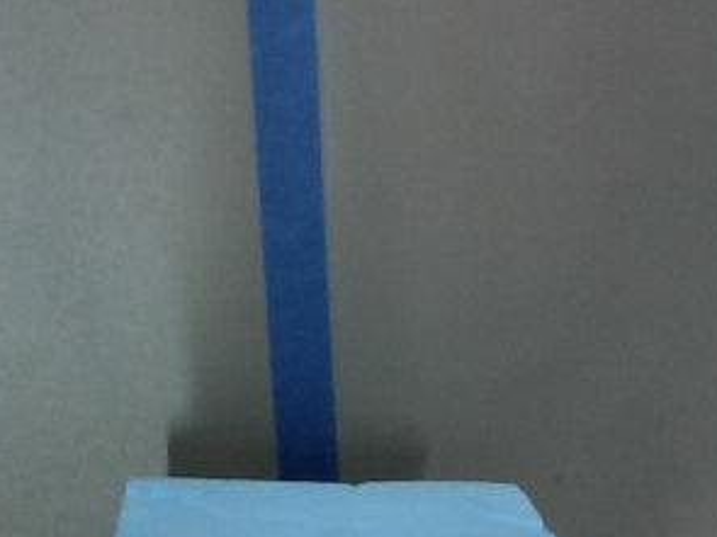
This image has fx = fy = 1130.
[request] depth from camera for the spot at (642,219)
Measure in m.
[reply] I'd say 0.183 meters.
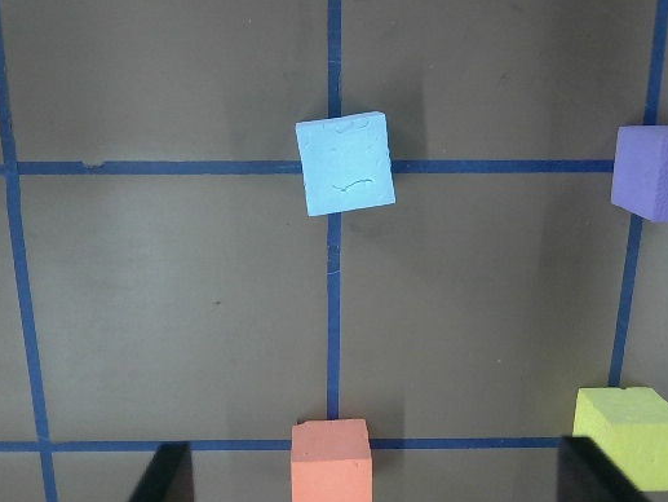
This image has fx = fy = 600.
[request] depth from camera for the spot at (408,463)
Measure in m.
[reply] I'd say 0.531 meters.
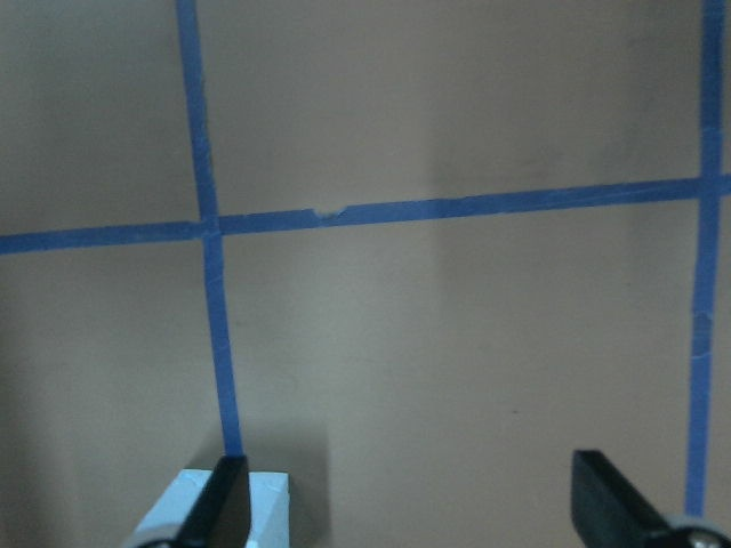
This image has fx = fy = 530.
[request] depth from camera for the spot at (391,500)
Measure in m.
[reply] I'd say 0.294 meters.
